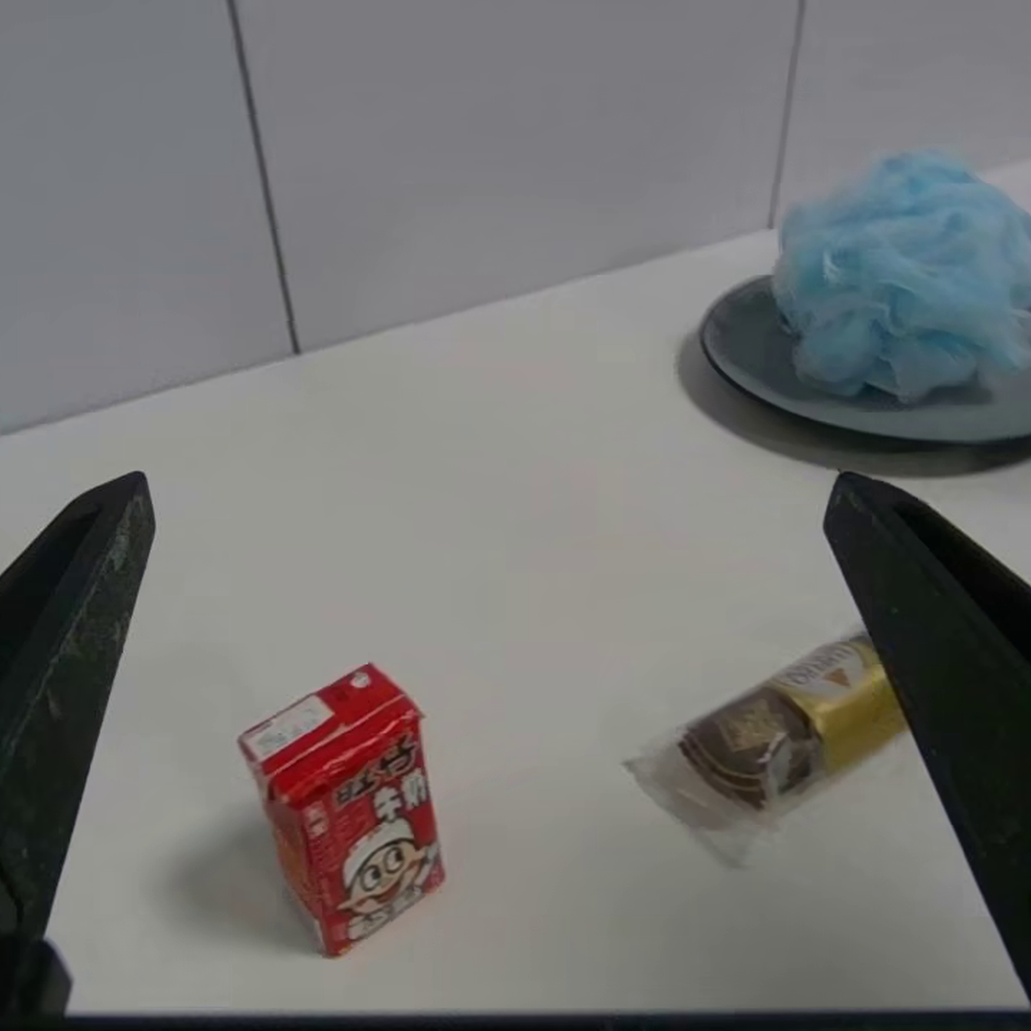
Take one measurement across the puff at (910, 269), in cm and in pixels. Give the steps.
True span: about 13.7 cm
Edge pixels: (885, 158), (938, 390)
Span in the image = sqrt((938 - 885)^2 + (390 - 158)^2) = 238 px
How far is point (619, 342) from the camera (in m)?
0.61
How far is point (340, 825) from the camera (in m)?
0.27
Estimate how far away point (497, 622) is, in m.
0.42
